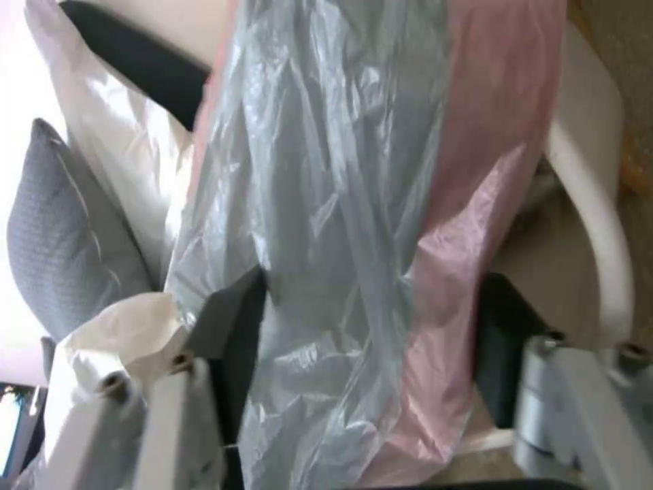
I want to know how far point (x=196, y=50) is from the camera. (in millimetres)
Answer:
721
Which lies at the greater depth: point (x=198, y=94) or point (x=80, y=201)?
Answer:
point (x=198, y=94)
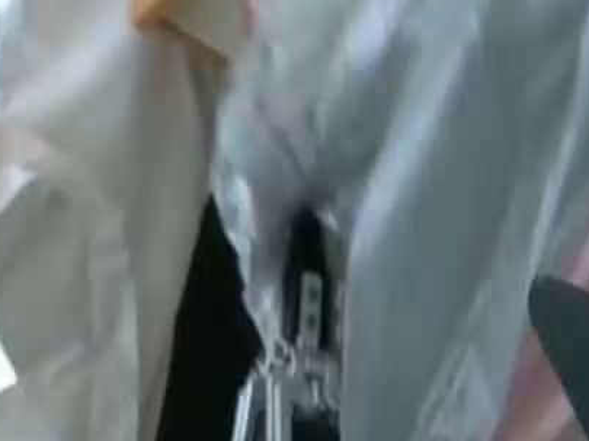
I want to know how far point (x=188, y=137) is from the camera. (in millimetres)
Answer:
685
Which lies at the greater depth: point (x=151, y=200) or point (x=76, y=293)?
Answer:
point (x=151, y=200)
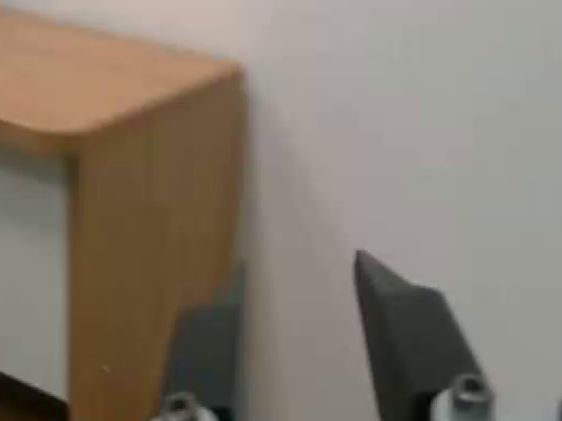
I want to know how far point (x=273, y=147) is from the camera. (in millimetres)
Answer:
676
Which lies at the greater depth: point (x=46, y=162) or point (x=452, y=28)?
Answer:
point (x=452, y=28)
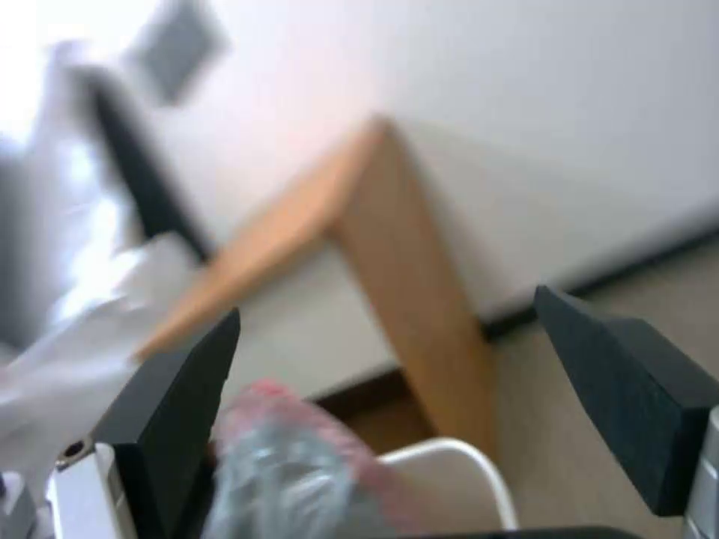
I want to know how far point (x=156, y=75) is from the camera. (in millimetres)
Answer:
737
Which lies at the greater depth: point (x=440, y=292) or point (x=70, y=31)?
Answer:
point (x=70, y=31)
